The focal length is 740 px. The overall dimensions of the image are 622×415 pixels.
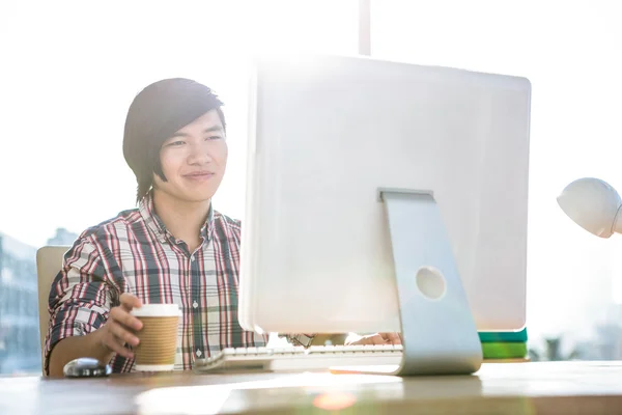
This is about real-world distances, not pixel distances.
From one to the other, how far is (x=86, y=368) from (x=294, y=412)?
0.62 m

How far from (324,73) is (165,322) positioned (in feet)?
1.67

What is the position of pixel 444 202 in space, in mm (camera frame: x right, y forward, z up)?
(203, 1121, 7)

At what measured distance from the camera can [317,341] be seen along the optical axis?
1.84m

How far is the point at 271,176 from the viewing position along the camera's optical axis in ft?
3.33

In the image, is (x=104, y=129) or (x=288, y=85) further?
(x=104, y=129)

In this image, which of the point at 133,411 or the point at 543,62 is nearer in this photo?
the point at 133,411

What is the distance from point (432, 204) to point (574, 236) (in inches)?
240

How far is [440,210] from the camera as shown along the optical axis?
1117mm

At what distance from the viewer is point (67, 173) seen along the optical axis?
4254 mm

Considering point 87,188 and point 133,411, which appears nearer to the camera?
point 133,411

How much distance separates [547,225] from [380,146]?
218 inches

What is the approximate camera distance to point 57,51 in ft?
14.1

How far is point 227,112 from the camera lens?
2033mm

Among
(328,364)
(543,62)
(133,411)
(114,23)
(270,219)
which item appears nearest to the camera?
(133,411)

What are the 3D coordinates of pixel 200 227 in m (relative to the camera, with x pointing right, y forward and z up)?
(-0.30, 2.03, -0.06)

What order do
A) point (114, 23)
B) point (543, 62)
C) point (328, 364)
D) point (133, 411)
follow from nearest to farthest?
point (133, 411) → point (328, 364) → point (114, 23) → point (543, 62)

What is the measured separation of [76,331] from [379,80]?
0.90m

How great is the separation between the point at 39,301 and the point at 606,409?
1403 mm

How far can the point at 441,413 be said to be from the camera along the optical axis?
2.20 ft

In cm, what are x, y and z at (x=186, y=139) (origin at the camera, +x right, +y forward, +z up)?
(-33, 196, 18)

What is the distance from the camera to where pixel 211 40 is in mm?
3947

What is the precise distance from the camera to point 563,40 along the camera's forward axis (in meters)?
5.68
